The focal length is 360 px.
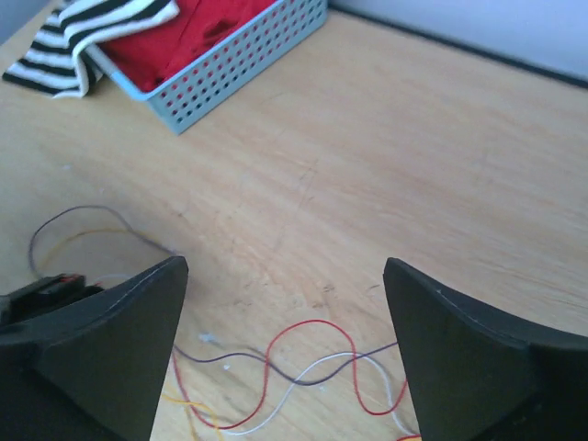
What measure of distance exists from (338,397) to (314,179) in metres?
0.227

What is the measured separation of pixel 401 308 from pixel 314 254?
25.1 centimetres

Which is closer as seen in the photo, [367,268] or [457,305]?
[457,305]

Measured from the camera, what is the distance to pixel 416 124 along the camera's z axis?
1.392ft

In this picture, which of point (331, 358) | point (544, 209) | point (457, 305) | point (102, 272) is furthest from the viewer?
point (102, 272)

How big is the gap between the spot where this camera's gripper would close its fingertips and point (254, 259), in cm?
24.3

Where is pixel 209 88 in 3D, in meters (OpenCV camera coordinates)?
(-0.104, -0.162, 0.434)

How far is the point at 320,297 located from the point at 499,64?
0.361m

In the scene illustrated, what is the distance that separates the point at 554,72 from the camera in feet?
1.448

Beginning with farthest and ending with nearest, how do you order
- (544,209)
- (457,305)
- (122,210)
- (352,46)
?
(352,46)
(122,210)
(544,209)
(457,305)

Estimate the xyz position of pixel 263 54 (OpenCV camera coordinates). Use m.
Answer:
(-0.042, -0.214, 0.457)

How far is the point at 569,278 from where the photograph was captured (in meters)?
0.337

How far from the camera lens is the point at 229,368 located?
1.141 ft

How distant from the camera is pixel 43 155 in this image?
1.592 ft

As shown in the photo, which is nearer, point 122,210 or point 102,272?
point 102,272

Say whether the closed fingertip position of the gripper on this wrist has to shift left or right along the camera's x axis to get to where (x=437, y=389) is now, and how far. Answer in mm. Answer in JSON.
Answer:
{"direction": "right", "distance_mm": 45}

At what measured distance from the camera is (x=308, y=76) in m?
0.473

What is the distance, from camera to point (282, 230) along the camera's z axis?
0.396m

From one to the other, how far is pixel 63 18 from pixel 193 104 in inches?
7.85

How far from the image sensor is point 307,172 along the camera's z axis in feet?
1.377

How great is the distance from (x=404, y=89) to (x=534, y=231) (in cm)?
22.0

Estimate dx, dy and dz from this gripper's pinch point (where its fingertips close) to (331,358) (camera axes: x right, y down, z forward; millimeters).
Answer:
(38, 110, 190)

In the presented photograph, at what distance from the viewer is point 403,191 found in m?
0.394

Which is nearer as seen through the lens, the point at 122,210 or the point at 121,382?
the point at 121,382

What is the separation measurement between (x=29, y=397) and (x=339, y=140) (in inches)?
15.86

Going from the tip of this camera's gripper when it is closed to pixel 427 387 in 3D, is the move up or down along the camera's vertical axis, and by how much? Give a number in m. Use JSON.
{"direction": "down", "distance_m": 0.031}

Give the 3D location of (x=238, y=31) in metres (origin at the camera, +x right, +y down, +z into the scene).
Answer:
(-0.065, -0.213, 0.400)
